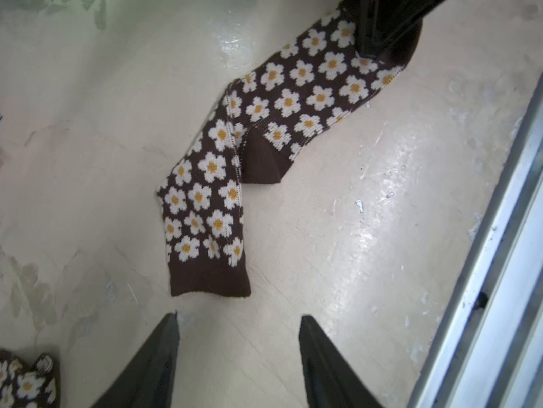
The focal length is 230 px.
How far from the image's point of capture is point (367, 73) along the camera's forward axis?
0.19 meters

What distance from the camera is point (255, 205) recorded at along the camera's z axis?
0.613ft

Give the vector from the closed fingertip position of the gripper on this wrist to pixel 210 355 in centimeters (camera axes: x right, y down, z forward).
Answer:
(-3.9, 6.5, 8.6)

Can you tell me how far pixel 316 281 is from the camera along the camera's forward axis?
184mm

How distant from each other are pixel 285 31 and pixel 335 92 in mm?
65

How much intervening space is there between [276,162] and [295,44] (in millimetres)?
95

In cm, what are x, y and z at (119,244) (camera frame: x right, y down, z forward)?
(-13.3, 3.3, 18.6)

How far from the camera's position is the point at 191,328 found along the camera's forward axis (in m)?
0.18

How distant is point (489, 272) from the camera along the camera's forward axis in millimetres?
184

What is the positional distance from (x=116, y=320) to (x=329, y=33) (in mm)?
288

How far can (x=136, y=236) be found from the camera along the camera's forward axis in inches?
7.35

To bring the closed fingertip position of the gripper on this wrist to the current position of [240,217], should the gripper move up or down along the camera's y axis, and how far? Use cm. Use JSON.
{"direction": "up", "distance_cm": 3.8}

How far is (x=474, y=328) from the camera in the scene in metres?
0.18

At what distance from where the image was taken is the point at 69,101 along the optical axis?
19.4 cm

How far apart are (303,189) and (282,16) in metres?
0.14

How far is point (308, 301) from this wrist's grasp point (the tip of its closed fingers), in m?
0.10

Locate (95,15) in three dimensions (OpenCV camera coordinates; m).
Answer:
(-0.169, -0.170, 0.197)

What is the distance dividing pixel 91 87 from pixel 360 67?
0.785ft

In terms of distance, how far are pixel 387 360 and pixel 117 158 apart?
0.27m

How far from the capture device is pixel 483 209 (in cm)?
18.5

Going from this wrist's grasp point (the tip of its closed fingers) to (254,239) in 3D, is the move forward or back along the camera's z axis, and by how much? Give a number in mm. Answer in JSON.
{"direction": "forward", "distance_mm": 90}

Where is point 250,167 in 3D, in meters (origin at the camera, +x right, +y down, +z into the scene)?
(-0.018, -0.028, 0.186)
